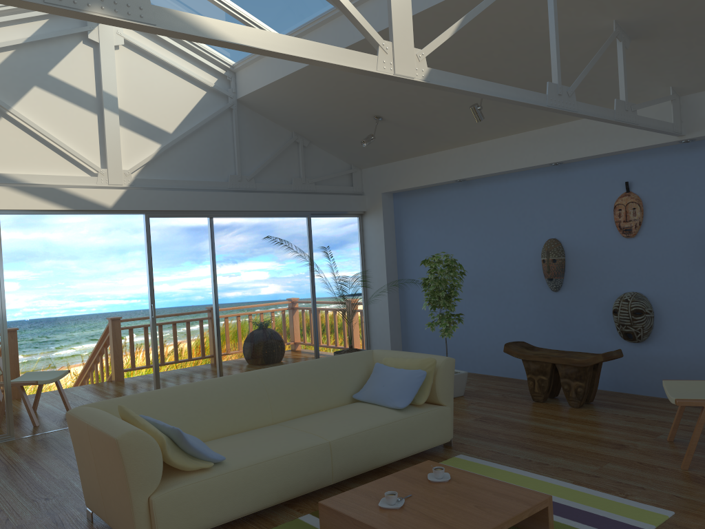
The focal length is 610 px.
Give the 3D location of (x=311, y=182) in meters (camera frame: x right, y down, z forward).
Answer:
(-0.50, -1.00, 7.45)

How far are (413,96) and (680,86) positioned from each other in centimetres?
229

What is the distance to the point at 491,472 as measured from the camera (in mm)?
3810

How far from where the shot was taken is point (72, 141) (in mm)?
5735

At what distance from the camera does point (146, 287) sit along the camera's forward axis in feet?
40.7

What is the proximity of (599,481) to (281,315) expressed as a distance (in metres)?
4.27

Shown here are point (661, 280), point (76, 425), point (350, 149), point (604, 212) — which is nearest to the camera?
point (76, 425)

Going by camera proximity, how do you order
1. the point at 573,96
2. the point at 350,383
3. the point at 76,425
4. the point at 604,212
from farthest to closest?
the point at 604,212
the point at 350,383
the point at 573,96
the point at 76,425

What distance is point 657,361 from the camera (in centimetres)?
542

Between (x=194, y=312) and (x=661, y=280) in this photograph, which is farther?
(x=194, y=312)

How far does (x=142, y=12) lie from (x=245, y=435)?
8.31ft

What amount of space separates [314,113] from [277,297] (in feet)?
6.99

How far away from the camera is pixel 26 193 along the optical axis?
17.6 ft

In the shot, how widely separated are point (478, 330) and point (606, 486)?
3.45m

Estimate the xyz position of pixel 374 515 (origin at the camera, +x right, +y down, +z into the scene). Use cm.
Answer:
(10, 116, 281)

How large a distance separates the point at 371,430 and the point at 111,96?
13.7 feet

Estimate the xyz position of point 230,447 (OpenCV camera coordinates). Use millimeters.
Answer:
(-700, 1046, 3495)

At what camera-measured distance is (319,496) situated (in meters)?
3.63

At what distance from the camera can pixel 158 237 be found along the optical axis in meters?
6.21

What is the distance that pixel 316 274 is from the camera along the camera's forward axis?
22.5ft

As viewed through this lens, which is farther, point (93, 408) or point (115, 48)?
point (115, 48)

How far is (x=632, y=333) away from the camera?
214 inches

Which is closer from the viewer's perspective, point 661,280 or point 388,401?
point 388,401
